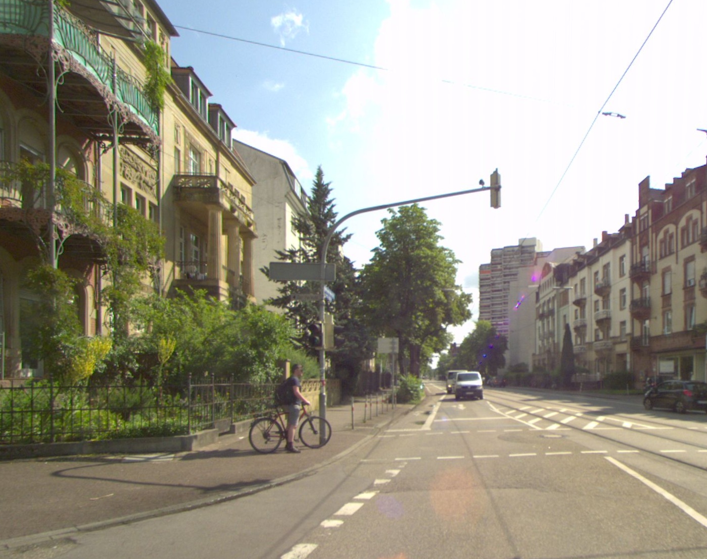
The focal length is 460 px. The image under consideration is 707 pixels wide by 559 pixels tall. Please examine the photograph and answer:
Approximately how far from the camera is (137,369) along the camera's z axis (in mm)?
14991

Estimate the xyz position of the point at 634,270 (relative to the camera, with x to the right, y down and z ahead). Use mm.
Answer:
(26923, -1481, 40179)

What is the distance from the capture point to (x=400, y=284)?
27.9m

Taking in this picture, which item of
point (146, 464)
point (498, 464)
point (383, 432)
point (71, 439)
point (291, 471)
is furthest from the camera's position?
point (383, 432)

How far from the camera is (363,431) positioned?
44.9 ft

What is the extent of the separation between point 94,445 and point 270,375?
6.24m

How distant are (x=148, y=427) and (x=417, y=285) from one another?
19.0 m

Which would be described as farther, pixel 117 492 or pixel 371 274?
pixel 371 274

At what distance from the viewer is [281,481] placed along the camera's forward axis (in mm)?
7697

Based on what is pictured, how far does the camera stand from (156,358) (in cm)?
1634

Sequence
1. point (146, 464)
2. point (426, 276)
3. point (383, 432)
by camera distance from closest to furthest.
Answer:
point (146, 464), point (383, 432), point (426, 276)

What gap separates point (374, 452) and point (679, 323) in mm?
34633

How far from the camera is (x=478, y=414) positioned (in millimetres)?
17981

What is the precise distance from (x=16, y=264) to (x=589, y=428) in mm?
16063

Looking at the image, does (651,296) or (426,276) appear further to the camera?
(651,296)

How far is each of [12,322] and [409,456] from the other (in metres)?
11.2

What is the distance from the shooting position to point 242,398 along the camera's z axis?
46.9ft

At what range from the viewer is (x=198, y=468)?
876 centimetres

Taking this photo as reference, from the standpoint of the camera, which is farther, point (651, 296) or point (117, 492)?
point (651, 296)

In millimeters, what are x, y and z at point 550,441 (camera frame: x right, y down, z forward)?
(4614, 3699, 9635)

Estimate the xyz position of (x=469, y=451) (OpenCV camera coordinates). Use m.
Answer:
(2.45, 3.58, 9.04)

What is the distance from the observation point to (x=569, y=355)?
46325 millimetres

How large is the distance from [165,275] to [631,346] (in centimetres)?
3852
